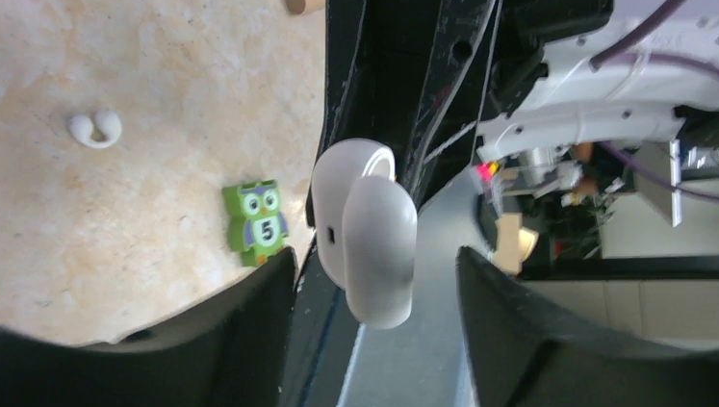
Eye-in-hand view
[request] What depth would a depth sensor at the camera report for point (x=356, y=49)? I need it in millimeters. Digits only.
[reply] 170
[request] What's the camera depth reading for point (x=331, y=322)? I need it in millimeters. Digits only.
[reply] 449
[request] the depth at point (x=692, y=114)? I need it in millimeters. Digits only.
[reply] 366
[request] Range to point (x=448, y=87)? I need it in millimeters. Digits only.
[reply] 161
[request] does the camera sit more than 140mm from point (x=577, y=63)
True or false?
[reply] true
